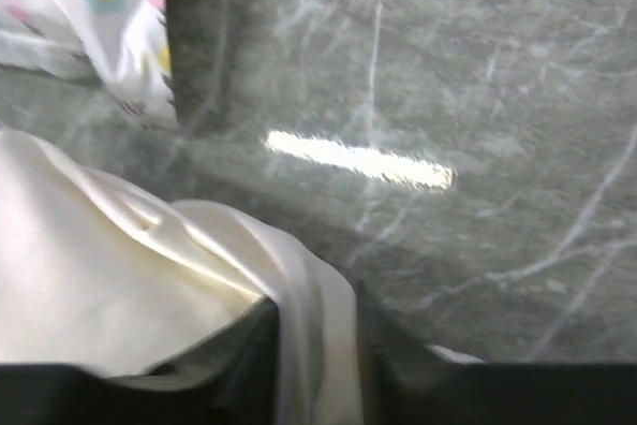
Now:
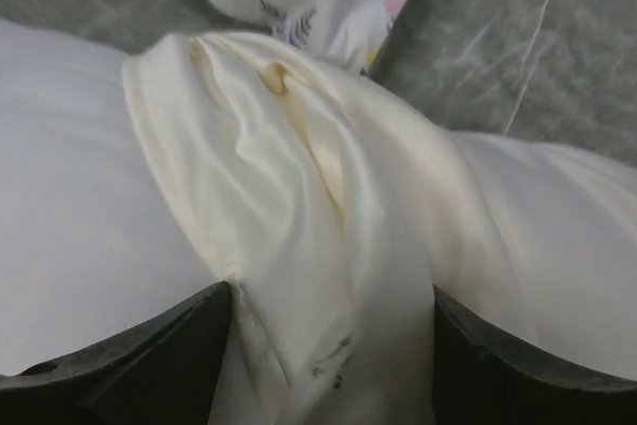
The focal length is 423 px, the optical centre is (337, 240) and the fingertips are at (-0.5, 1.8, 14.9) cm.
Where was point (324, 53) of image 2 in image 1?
[116, 79]
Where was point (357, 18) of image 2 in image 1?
[134, 28]
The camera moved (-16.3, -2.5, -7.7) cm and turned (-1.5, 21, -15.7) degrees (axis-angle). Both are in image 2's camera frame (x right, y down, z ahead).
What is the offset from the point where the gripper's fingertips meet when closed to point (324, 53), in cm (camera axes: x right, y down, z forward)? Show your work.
In image 1: (116, 79)
Lens distortion: small
With the camera's turn undone = (116, 79) rotated by (1.5, -21, 15.7) degrees = (-64, -83)
Parallax in x = -64 - 324 = -388 px
Pixels from centre = -64 - 337 = -401 px
Depth = (focal length * move right - pixels from centre * move ahead) / parallax = (423 * (-16.3) - (-401) * (-7.7)) / (-388) = (-6894.9 - 3087.7) / (-388) = -9982.6 / (-388) = 25.7 cm
Right of the camera = (x - centre x) * depth / focal length = (324 - 337) * 25.7 / 423 = -0.8 cm
Down from the camera = (y - centre y) * depth / focal length = (53 - 240) * 25.7 / 423 = -11.4 cm
From the fingertips = (right, down, depth) - fingertips = (-0.8, -11.4, 25.7) - (-0.5, 1.8, 14.9) = (-0.3, -13.2, 10.8) cm
Between the fingers? no
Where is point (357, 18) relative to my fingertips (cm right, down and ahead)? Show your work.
In image 1: (134, 28)
Lens distortion: small
With the camera's turn undone = (134, 28) rotated by (1.5, -21, 15.7) degrees = (-16, -133)
Parallax in x = -16 - 357 = -373 px
Pixels from centre = -16 - 337 = -353 px
Depth = (focal length * move right - pixels from centre * move ahead) / parallax = (423 * (-16.3) - (-353) * (-7.7)) / (-373) = (-6894.9 - 2718.1) / (-373) = -9613 / (-373) = 25.8 cm
Right of the camera = (x - centre x) * depth / focal length = (357 - 337) * 25.8 / 423 = 1.2 cm
Down from the camera = (y - centre y) * depth / focal length = (18 - 240) * 25.8 / 423 = -13.5 cm
From the fingertips = (right, down, depth) - fingertips = (1.2, -13.5, 25.8) - (-0.5, 1.8, 14.9) = (1.7, -15.3, 10.9) cm
Between the fingers? no
